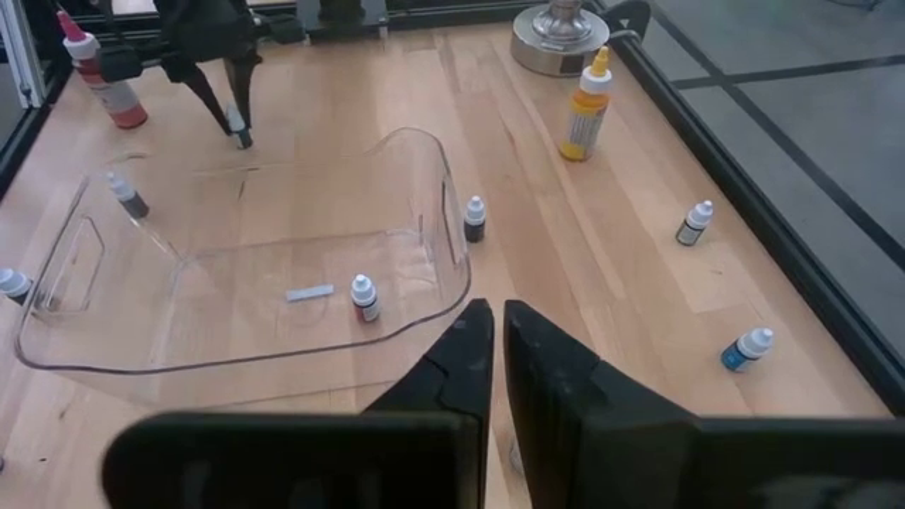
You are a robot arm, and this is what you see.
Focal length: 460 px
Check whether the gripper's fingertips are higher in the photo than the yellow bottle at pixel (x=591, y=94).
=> No.
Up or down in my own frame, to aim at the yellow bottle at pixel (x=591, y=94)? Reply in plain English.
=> Up in the wrist-cam view.
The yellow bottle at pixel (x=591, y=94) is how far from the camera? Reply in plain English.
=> 42.7 cm or so.
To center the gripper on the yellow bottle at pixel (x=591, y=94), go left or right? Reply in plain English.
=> Right, judging by the image.
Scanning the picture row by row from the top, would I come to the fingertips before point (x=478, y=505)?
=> Yes.
